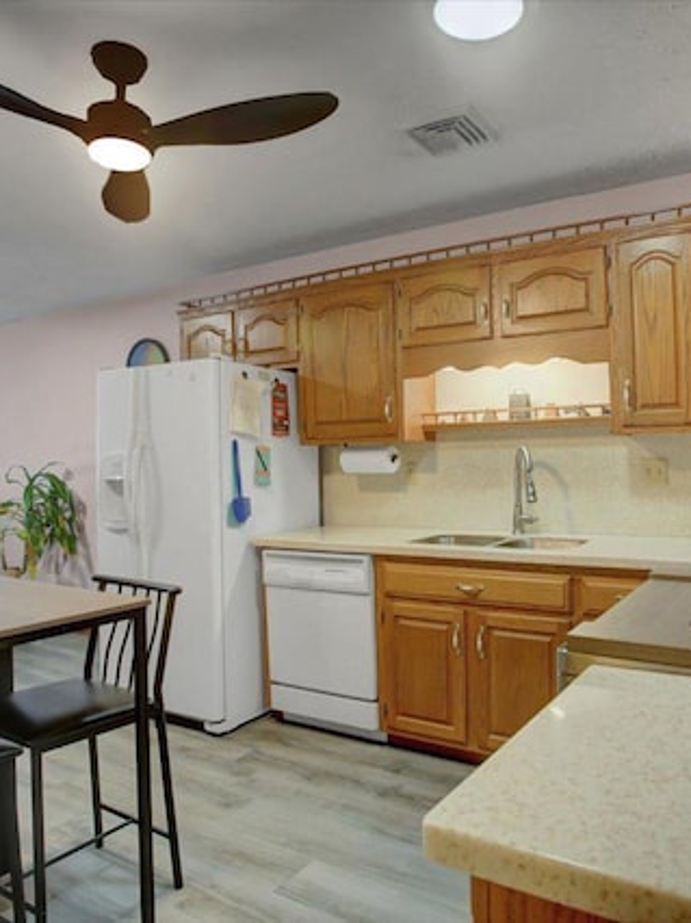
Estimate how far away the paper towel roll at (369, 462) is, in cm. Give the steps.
Edge pixels: (338, 460), (401, 460)
Actual span ≈ 32.3 cm
Span in the image = 401 − 338 = 63 px
Focal length ≈ 670 px
Depth = focal length × actual span / span in the image = 670 × 32.3 / 63 = 343.5 cm
